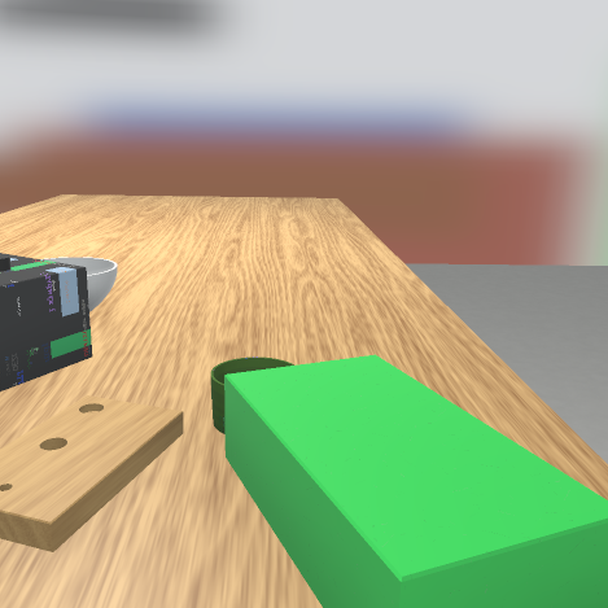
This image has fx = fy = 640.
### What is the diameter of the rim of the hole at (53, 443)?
1 cm

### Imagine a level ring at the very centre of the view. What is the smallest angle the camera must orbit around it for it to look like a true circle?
75 deg

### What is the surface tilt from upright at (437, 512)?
90 deg

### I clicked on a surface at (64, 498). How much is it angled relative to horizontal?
0 deg

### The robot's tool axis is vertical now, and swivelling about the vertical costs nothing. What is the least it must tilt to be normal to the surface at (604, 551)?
90 deg

